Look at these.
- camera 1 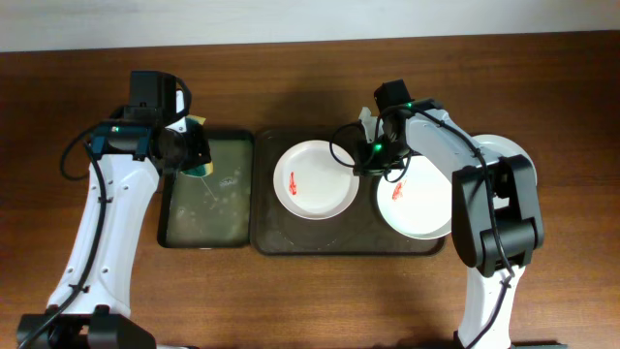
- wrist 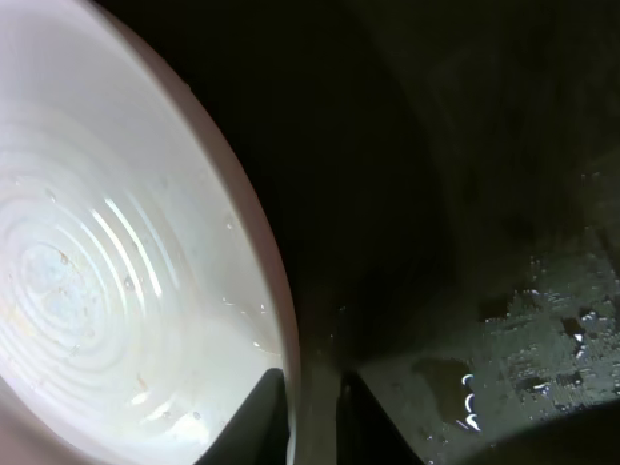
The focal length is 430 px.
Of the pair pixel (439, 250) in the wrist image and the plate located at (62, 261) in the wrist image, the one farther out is the plate located at (62, 261) in the wrist image.
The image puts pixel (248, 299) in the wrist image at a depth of 10.5 centimetres.
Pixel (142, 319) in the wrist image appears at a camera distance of 12.4 centimetres.
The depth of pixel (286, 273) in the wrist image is 10.2 centimetres.
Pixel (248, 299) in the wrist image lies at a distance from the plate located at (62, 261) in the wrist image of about 6.7 centimetres.
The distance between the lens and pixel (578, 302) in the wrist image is 7.8 centimetres.
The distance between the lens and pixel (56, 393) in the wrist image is 16.3 centimetres.
